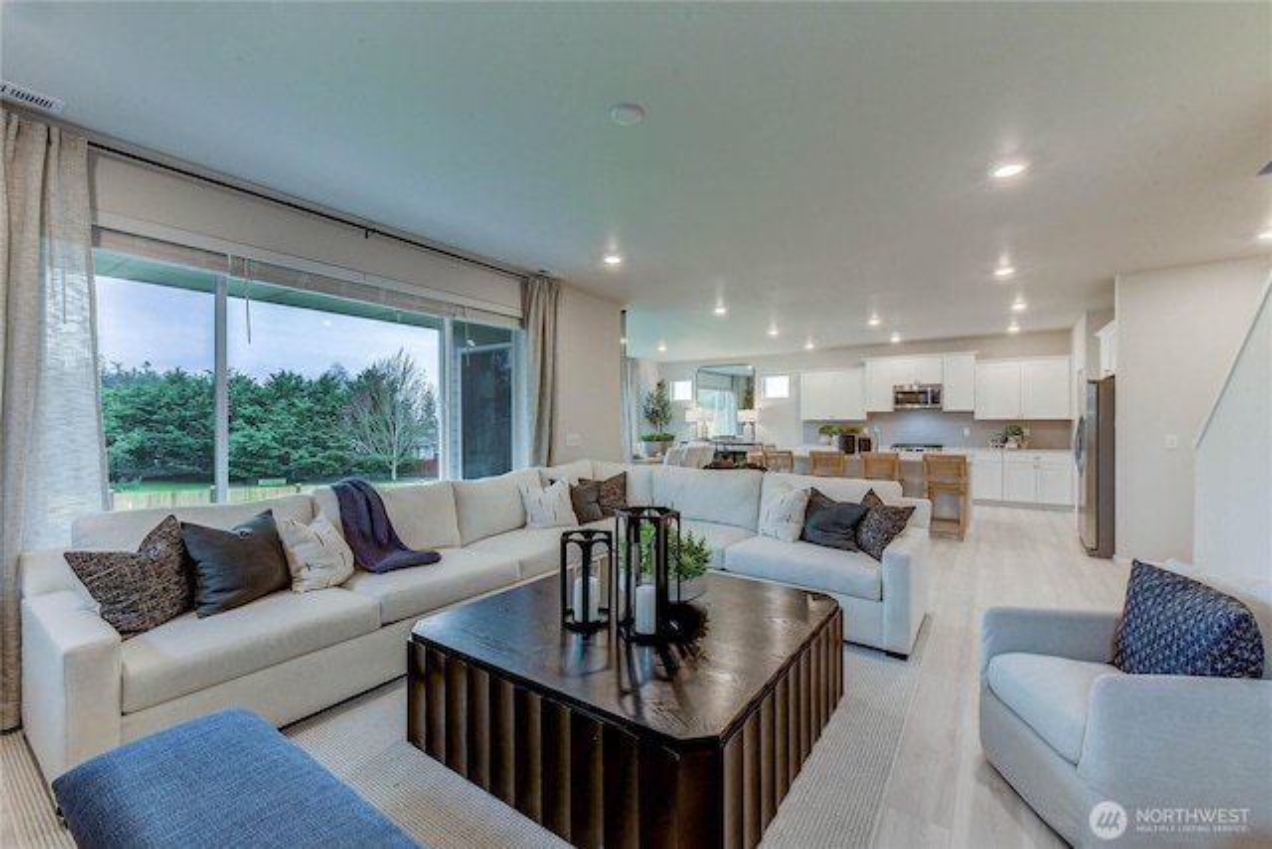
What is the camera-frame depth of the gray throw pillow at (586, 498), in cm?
443.4
